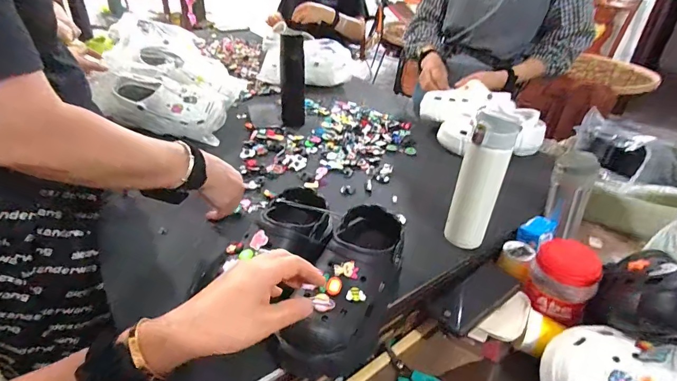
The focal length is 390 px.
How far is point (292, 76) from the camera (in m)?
1.00
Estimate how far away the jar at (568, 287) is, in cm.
61.0
